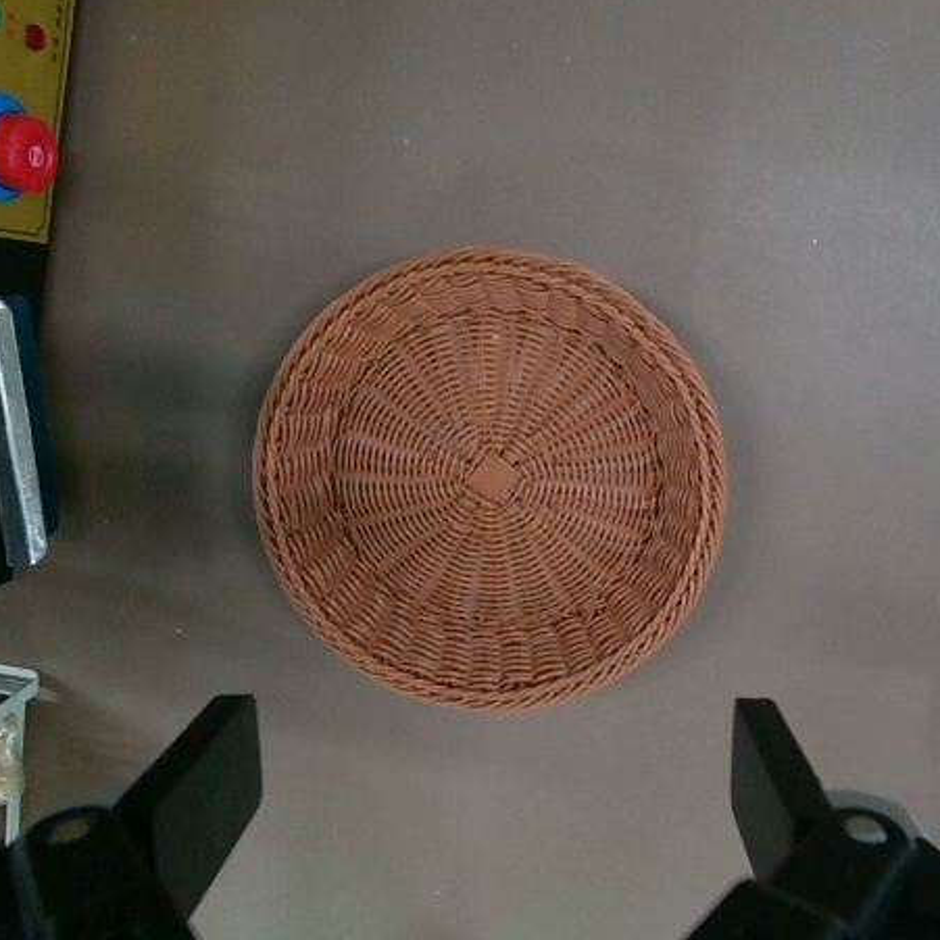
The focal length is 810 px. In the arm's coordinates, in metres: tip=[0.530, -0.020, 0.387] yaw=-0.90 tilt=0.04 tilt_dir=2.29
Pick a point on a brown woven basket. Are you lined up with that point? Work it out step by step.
Brown woven basket: pixel (495, 472)
Spot straight below the gripper: (565, 434)
Offset right in the image ≈ -0.048 m
Offset up in the image ≈ -0.025 m
Image right, in the arm's axes = (cos(yaw), sin(yaw)) = (cos(-0.90), sin(-0.90)) = (0.622, -0.783)
Image up, in the arm's axes = (-sin(yaw), cos(yaw)) = (0.783, 0.622)
Move = offset right · image right + offset up · image up = -0.048 · (0.622, -0.783) + (-0.025) · (0.783, 0.622) = (-0.049, 0.022) m
Goal = tip + move = (0.530, -0.020) + (-0.049, 0.022) = (0.481, 0.002) m
Distance to move = √((-0.049)² + 0.022²) = 0.054 m
Lined up (within 0.02 m)? 0.054 ≥ 0.02, so no
